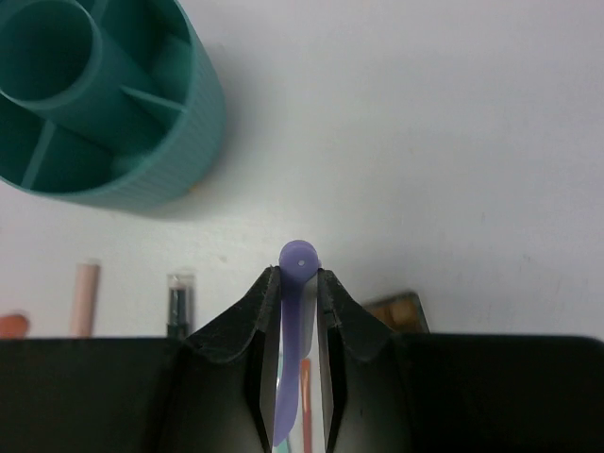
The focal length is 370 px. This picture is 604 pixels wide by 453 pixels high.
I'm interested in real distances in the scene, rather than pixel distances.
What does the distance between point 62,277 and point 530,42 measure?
425mm

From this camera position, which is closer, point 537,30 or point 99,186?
point 99,186

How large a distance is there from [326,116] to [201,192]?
0.386 feet

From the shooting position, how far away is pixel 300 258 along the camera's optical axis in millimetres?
142

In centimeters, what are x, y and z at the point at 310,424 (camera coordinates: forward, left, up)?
(27.8, -0.9, -15.0)

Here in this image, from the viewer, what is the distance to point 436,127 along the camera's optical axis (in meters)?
0.294

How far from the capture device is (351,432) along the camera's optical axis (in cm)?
6.1

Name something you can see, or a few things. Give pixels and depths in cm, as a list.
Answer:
- palette [401, 310]: 27.5 cm
- cup [179, 160]: 22.7 cm
- purple stick [298, 257]: 14.2 cm

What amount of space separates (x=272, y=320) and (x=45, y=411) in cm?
7.2

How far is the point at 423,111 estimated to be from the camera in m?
0.296

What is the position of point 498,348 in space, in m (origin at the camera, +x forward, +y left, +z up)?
(0.033, -0.018, -0.011)

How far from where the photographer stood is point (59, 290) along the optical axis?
0.299m

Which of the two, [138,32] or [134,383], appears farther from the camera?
[138,32]

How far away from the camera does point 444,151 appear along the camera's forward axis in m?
0.292

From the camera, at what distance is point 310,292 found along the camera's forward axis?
14.7 cm

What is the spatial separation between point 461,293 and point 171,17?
283 mm

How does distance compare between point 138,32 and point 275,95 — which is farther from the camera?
point 275,95

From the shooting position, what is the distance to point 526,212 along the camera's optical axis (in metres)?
0.284
